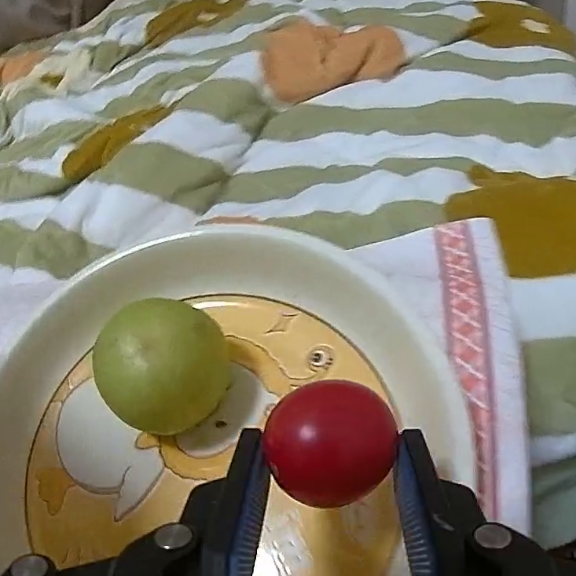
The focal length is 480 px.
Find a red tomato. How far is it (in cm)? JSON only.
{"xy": [332, 439], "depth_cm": 10.3}
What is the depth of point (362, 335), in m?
0.186
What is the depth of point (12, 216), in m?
0.578
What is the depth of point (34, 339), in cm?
18.7
